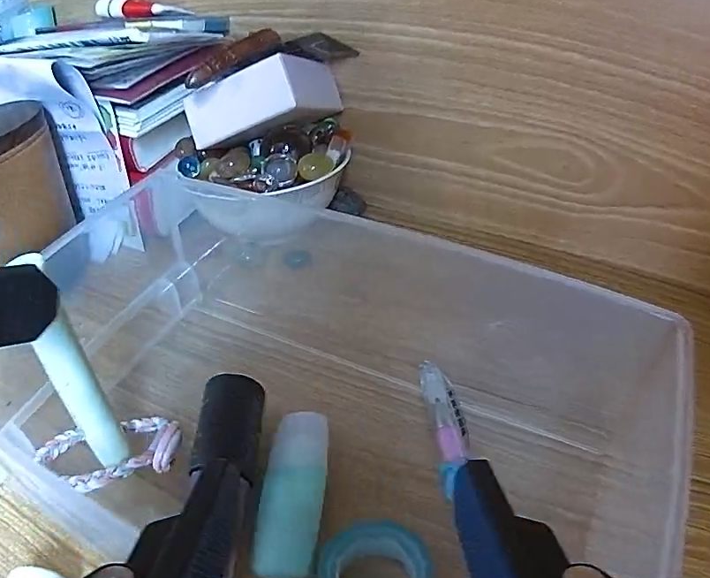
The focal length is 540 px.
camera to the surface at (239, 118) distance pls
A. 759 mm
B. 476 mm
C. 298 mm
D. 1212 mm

C

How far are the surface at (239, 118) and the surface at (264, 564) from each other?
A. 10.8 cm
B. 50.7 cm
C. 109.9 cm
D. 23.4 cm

D

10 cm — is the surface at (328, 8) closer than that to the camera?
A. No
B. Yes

A

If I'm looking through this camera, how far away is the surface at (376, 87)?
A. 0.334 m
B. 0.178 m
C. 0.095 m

A

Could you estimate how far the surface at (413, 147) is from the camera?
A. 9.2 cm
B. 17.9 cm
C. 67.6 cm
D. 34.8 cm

D

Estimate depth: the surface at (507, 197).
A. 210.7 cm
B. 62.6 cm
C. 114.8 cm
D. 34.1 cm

D

